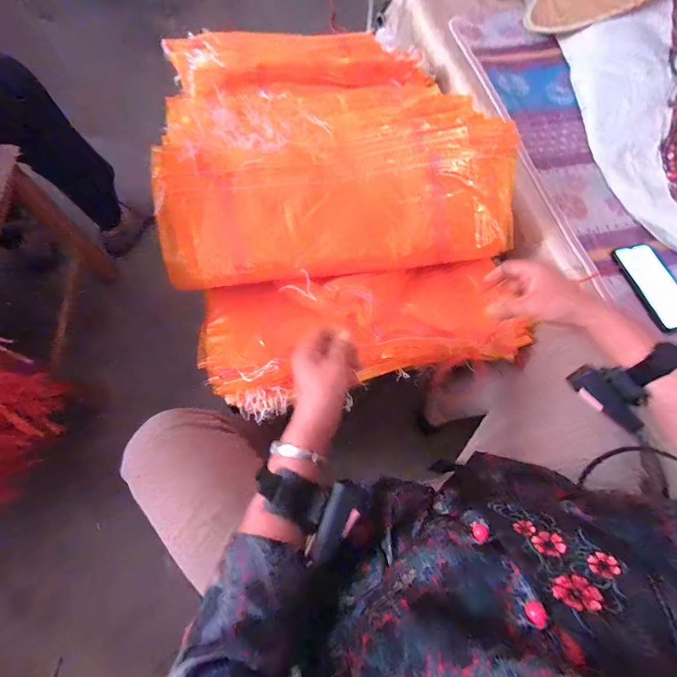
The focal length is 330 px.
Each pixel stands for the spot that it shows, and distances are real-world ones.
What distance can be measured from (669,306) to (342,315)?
1.709 ft

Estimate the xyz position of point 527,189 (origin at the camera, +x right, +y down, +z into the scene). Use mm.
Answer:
(356, -281, 627)

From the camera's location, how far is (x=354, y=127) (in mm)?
499

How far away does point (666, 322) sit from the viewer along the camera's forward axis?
0.519m

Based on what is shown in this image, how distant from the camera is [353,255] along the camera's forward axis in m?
0.519

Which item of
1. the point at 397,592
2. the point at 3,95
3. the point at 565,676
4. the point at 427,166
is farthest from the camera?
the point at 3,95

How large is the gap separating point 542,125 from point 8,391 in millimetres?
1116

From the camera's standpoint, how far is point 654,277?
0.537 m

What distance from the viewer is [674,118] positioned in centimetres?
61.0

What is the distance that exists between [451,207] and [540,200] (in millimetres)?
230

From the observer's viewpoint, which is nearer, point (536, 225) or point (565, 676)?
point (565, 676)

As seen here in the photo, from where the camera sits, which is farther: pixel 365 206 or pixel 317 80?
pixel 317 80

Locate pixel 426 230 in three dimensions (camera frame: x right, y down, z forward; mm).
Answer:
(139, -172, 529)

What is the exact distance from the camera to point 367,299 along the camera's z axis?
17.07 inches

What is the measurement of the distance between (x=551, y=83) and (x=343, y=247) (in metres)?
0.657

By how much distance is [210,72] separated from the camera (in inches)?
26.69

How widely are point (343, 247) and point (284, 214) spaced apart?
99 mm

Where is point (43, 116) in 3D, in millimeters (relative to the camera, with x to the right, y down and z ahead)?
(-650, -490, 732)

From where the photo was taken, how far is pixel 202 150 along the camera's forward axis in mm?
441

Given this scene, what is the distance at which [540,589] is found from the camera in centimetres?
17.7

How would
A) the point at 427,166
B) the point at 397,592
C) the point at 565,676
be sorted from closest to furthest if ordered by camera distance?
the point at 565,676
the point at 397,592
the point at 427,166

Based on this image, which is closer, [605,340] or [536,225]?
[605,340]

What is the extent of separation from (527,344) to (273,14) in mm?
2113
